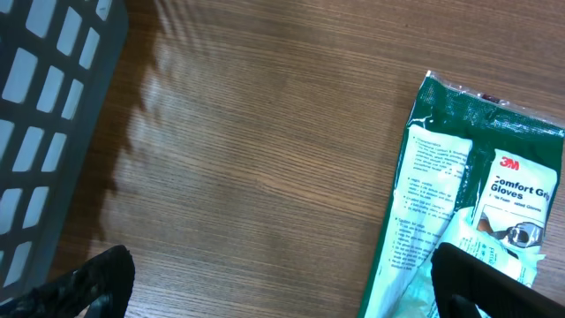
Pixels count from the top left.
**Could you estimate how far the green glove package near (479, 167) is from the gripper's fingertips in each direction? Please give signed x, y, z in cm, where the axes are x right, y down, z forward.**
16.2, -2.7, 13.7

